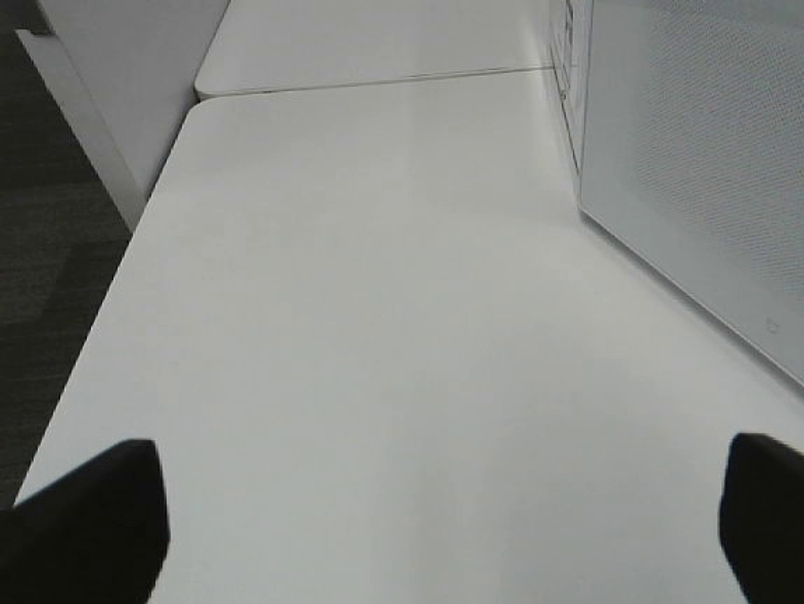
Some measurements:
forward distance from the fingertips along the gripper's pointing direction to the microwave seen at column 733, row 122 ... 27 cm.
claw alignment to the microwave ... 15 cm to the right and 3 cm up.
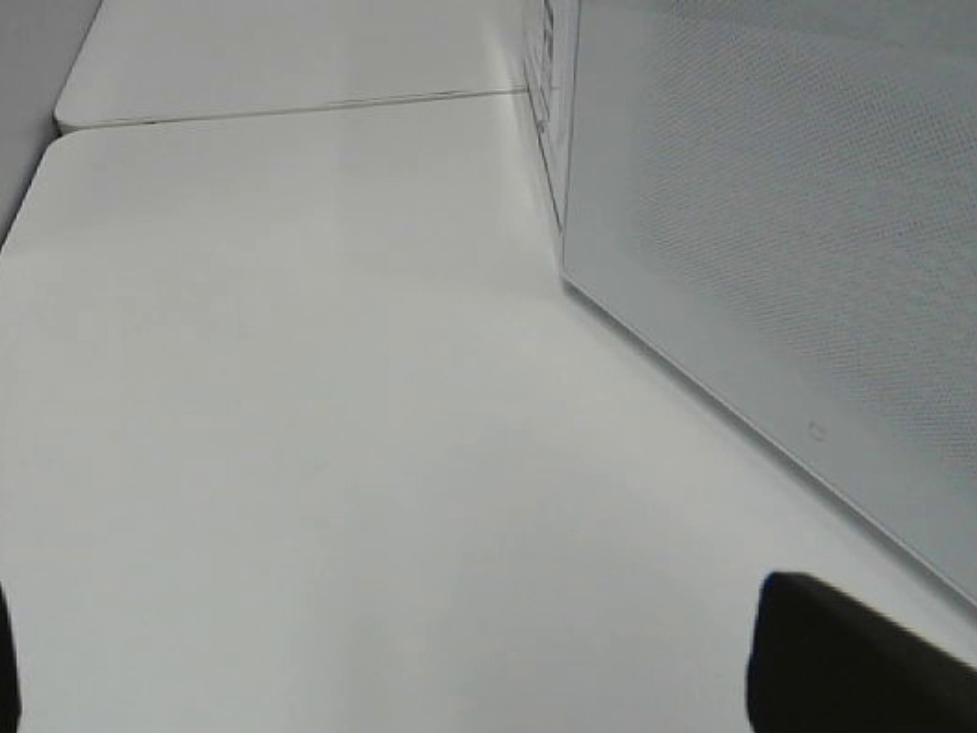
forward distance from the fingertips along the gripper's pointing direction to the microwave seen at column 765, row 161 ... 27 cm.
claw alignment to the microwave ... 15 cm to the right and 3 cm up.
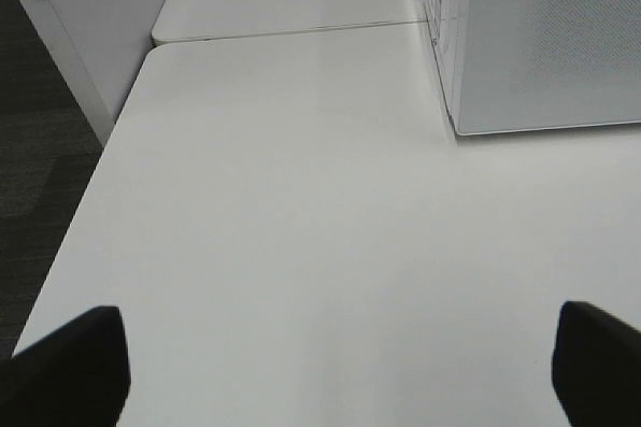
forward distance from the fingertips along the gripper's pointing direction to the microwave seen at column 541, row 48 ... 35 cm.
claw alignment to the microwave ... 17 cm to the right and 4 cm up.
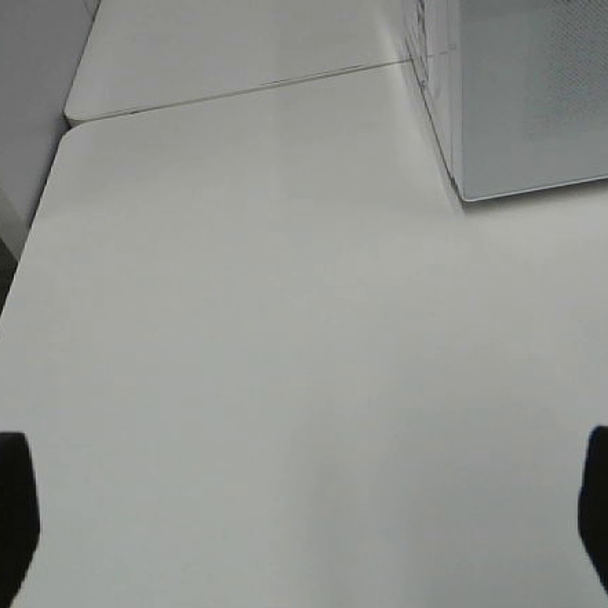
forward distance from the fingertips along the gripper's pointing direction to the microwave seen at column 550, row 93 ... 35 cm.
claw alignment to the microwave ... 16 cm to the right and 4 cm up.
